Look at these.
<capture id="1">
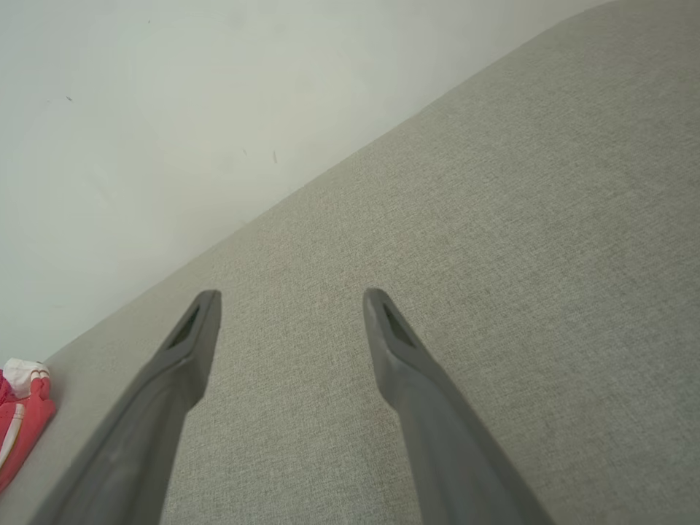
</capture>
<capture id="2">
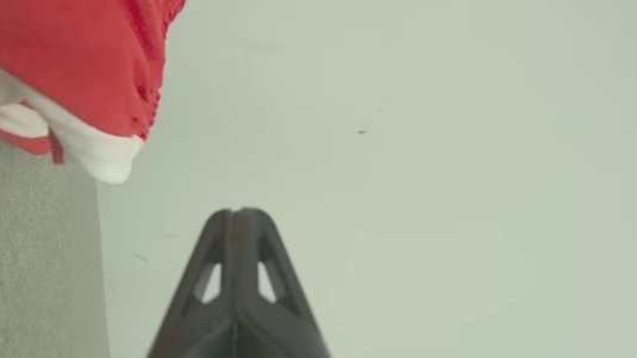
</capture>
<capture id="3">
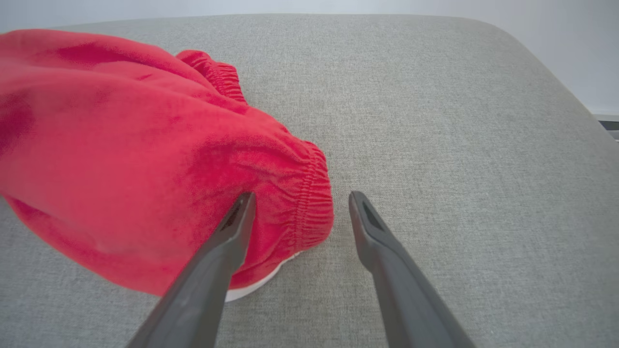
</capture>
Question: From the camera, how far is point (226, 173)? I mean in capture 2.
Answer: The camera is 62.5 cm from point (226, 173).

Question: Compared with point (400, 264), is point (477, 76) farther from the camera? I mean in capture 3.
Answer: yes

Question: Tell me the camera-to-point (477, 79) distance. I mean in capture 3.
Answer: Roughly 22.1 cm from the viewpoint.

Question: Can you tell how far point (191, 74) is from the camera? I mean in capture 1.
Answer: It's about 45.3 cm away.

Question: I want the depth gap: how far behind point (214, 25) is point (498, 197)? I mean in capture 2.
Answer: About 11.4 cm further away.

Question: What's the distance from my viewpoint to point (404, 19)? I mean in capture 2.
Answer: It's about 56.3 cm away.

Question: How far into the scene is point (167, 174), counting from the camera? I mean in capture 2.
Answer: 61.9 cm from the camera.

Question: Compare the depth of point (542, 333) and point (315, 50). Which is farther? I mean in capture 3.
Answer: That's point (315, 50).

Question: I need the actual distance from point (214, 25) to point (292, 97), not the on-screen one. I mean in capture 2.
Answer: roughly 10.5 cm

